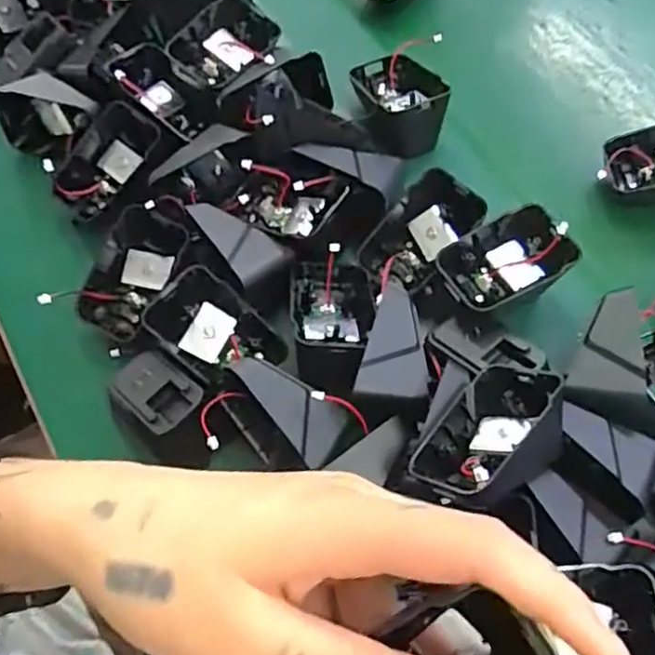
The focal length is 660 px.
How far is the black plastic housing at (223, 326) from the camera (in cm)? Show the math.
Endpoints: (177, 275), (279, 363)
True size ≈ 7.0 cm
Apparent size = sqrt((279 - 177)^2 + (363 - 275)^2) = 135 px
Distance from the camera = focal length * true size / apparent size = 660 * 7.0 / 135 = 34.2 cm
